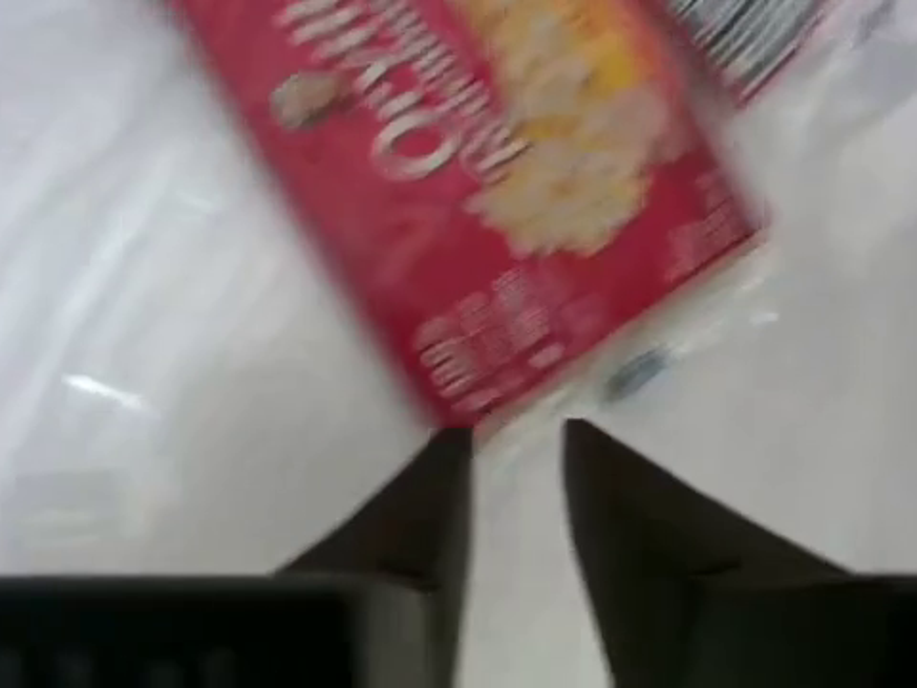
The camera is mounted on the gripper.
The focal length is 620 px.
Compared with the fingertips, the popcorn bag at pixel (472, 130) sits off to the side by eight millimetres to the left.
Aiming the end effector at the popcorn bag at pixel (472, 130) requires, in the camera image, a move up.
In the gripper's forward direction, the gap from the tips to the popcorn bag at pixel (472, 130) measures forty-eight millimetres.
